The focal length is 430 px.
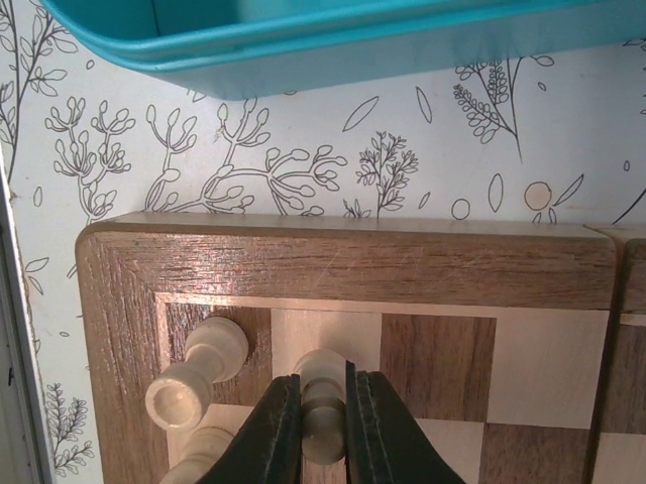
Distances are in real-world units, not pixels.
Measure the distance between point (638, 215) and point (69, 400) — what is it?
20.3cm

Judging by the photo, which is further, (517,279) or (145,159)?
(145,159)

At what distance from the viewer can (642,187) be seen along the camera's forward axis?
126 mm

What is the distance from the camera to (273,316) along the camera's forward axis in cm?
11.8

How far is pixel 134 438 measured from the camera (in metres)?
0.132

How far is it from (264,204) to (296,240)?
30mm

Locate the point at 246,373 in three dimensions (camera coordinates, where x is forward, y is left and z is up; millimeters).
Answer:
(123, 22, -38)

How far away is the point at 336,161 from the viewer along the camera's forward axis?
133 mm

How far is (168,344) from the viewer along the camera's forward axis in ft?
0.406

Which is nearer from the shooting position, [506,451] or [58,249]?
[506,451]

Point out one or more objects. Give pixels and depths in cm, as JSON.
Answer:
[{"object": "pale pawn", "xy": [320, 366], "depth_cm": 11.1}]

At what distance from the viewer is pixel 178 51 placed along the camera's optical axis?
0.076m

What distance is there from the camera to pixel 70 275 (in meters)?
0.150

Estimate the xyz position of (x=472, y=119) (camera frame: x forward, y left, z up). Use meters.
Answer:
(0.127, -0.044, 0.036)

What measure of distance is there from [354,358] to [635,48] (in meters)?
0.115

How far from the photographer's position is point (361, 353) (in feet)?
0.386

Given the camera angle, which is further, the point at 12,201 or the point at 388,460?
the point at 12,201
